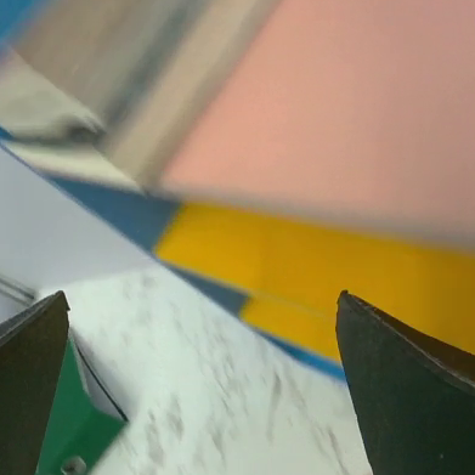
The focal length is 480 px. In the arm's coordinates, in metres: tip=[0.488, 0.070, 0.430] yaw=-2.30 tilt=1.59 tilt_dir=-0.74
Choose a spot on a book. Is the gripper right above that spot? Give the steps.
Book: at (100, 84)
Where the gripper would land: (200, 306)
Error right in the image ~ -0.019 m
Error up in the image ~ 0.090 m
Image right, in the arm's axes = (cos(yaw), sin(yaw)) = (cos(-2.30), sin(-2.30)) = (-0.666, -0.746)
Image up, in the arm's axes = (-sin(yaw), cos(yaw)) = (0.746, -0.666)
Move = error right * image right + error up * image up = -0.019 * (-0.666, -0.746) + 0.090 * (0.746, -0.666) = (0.080, -0.046) m
Goal = tip + move = (0.488, 0.070) + (0.080, -0.046) = (0.568, 0.024) m
Distance to move = sqrt(0.080**2 + (-0.046)**2) = 0.092 m
Lined up (within 0.02 m)? 0.092 >= 0.02, so no
